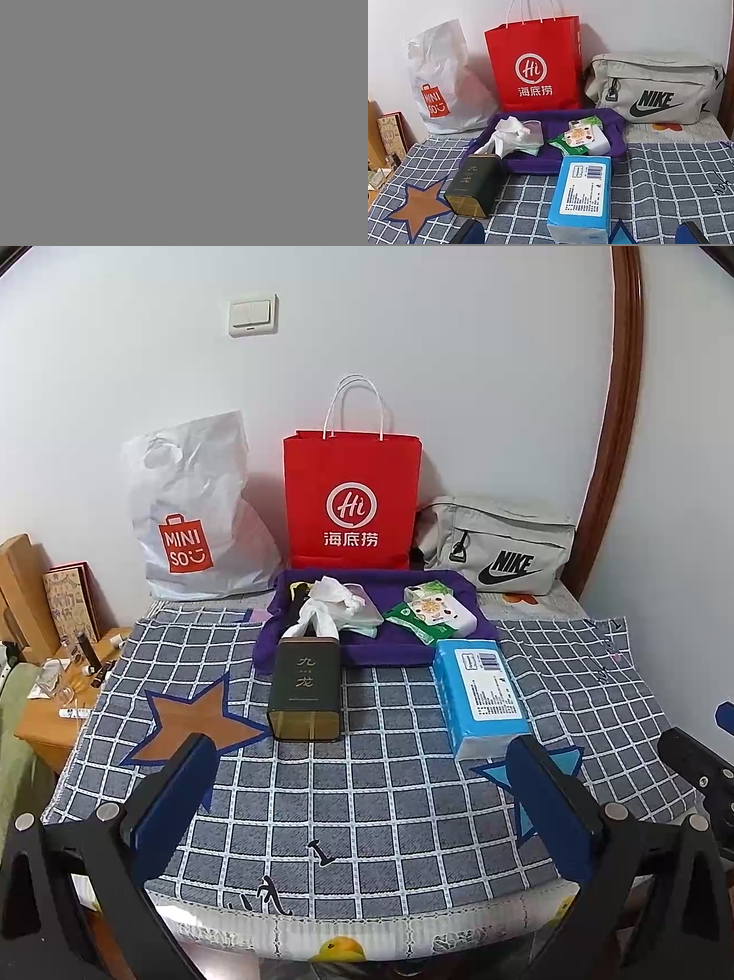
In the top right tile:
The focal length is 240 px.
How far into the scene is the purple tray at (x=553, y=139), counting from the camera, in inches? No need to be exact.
23
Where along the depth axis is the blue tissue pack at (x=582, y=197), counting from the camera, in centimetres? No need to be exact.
37
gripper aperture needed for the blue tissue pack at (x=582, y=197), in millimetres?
91
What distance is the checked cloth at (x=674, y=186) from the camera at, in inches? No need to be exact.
17
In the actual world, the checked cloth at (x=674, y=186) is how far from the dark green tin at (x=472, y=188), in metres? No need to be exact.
0.38
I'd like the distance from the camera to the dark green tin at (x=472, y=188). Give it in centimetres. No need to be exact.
39
